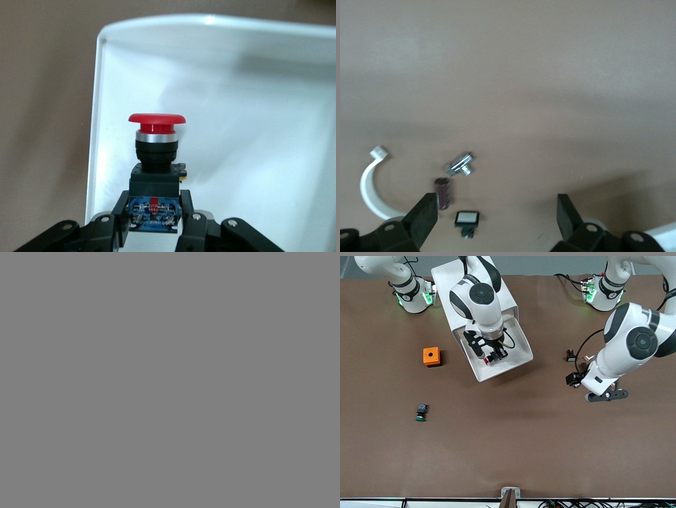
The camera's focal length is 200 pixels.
the white clip at pixel <372, 192> depth value (centimeters): 42.6
the point at <667, 186> depth value (centimeters): 46.8
the point at <461, 174> depth value (centimeters): 43.3
the point at <530, 23> depth value (centimeters): 36.4
the point at <475, 74> depth value (centimeters): 38.2
the point at <471, 100> depth value (centimeters): 39.4
range the point at <667, 186> to the white clip at pixel <372, 192> (centimeters): 65.8
